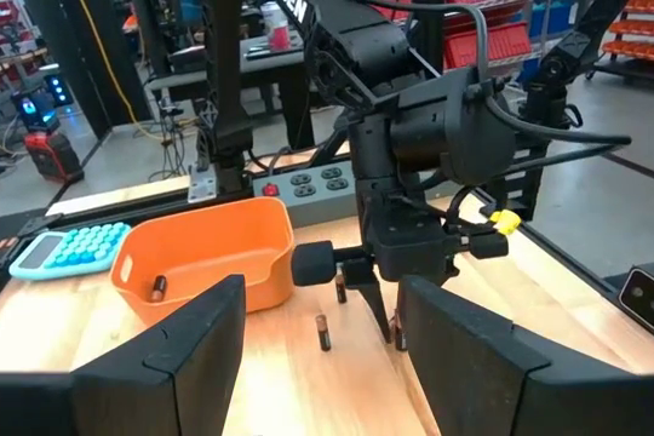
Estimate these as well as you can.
Q: Is the orange tray located at 204,244 to the gripper's left or to its right?
1) right
2) left
A: 2
